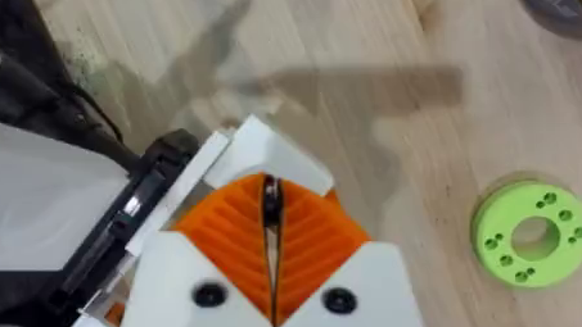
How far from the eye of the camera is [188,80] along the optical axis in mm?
392

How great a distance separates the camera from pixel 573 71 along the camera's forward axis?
38.1 cm

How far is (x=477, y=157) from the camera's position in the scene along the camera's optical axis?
39.5cm

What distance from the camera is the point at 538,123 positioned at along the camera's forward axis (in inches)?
15.32

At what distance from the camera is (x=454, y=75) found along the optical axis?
1.262ft

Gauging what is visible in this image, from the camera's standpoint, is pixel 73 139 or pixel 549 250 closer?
pixel 73 139

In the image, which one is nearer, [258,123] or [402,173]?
[258,123]

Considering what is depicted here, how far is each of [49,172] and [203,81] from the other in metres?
0.226

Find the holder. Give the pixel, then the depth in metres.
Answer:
(136, 205), 0.211 metres

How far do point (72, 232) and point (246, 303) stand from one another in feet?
0.403

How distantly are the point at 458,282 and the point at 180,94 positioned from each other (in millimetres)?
289

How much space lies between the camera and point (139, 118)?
400 mm

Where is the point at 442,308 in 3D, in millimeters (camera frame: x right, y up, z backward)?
(133, -128, -420)

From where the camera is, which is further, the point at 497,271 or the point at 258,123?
the point at 497,271

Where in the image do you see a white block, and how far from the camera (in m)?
(265, 141), 0.219 m

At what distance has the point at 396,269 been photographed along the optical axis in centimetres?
13.0

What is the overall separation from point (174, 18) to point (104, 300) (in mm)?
239

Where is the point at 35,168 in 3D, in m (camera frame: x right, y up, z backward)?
(-0.097, -0.002, -0.173)

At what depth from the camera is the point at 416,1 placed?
0.376 m

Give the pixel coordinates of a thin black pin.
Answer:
(269, 200)
